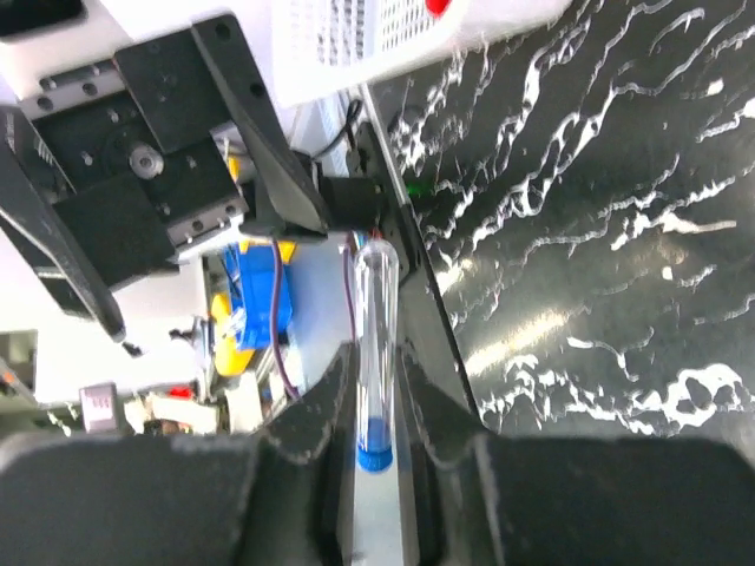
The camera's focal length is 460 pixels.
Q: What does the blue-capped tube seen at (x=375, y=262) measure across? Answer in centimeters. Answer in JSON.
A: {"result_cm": 1}
